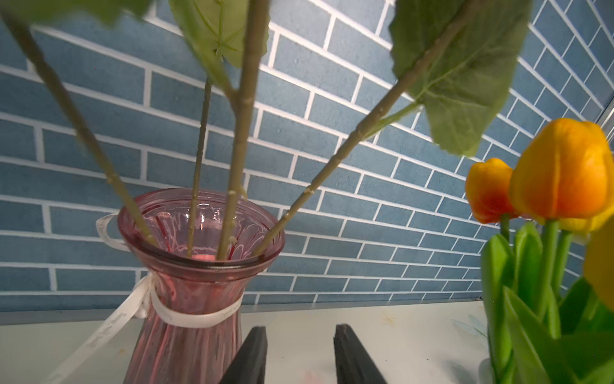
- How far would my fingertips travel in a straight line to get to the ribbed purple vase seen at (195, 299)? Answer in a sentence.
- The ribbed purple vase seen at (195, 299) sits 2.7 inches from the gripper's fingertips.
